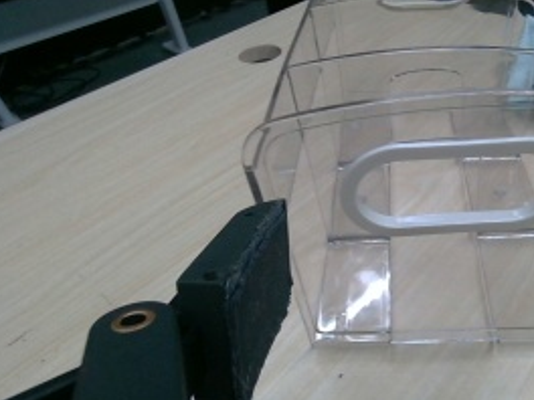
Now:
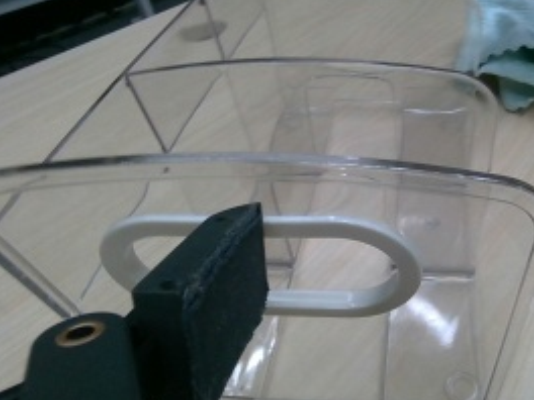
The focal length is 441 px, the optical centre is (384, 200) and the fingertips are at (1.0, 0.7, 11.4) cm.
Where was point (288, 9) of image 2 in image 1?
[354, 26]
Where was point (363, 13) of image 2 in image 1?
[420, 29]
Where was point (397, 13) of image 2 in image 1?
[452, 29]
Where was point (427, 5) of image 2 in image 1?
[479, 20]
